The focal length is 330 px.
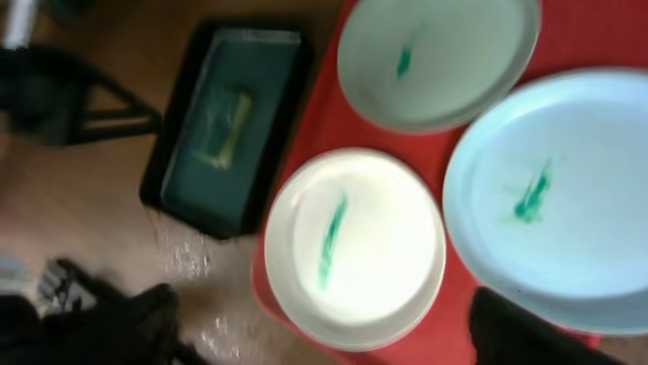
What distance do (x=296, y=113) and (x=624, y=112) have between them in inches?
11.78

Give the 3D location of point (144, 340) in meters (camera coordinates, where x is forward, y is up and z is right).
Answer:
(0.079, -0.038, -0.043)

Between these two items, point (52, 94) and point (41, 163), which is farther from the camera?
point (41, 163)

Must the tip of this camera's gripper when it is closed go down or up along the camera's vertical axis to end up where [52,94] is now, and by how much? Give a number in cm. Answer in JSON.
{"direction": "up", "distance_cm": 9.6}

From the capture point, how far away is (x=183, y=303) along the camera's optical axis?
426 mm

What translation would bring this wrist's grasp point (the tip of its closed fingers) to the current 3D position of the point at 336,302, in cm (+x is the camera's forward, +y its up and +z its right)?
(23.5, -8.7, 1.6)

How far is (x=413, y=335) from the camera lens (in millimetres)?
294

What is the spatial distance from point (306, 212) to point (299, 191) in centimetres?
2.5

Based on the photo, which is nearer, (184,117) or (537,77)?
(537,77)

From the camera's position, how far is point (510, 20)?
30.6 centimetres

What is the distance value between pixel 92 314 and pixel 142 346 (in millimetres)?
460

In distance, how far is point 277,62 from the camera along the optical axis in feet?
1.376

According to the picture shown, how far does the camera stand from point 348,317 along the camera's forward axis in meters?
0.321

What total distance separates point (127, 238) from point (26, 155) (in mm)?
407

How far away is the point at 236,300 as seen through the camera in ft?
1.280

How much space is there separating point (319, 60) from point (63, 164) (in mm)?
550

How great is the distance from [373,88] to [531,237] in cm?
20.7

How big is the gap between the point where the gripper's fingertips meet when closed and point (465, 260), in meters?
0.212

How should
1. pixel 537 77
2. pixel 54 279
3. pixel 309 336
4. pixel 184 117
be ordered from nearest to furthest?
pixel 537 77, pixel 309 336, pixel 184 117, pixel 54 279

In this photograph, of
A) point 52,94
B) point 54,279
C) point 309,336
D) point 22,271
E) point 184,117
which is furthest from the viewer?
point 22,271

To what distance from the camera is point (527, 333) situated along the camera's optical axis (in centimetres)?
6.9

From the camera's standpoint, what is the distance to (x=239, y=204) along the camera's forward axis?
40.6 centimetres

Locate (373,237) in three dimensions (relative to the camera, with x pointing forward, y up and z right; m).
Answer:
(0.325, -0.056, 0.051)

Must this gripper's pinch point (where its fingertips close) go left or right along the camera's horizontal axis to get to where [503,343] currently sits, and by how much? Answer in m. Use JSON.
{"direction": "right", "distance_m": 0.044}

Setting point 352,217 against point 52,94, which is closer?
point 52,94

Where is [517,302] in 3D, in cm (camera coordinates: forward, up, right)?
(24.7, -9.2, 15.0)

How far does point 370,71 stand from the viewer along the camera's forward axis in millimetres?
362
